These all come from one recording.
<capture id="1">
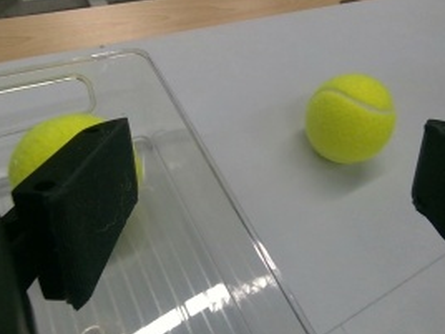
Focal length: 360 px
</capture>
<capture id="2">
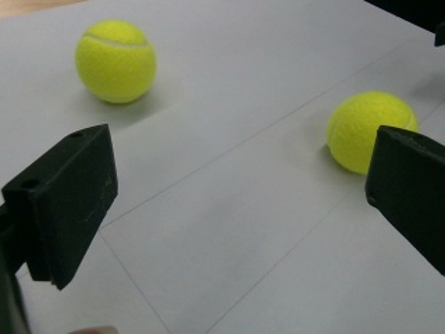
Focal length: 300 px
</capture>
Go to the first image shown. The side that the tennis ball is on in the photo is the right.
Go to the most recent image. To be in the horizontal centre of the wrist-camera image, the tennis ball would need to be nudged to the right.
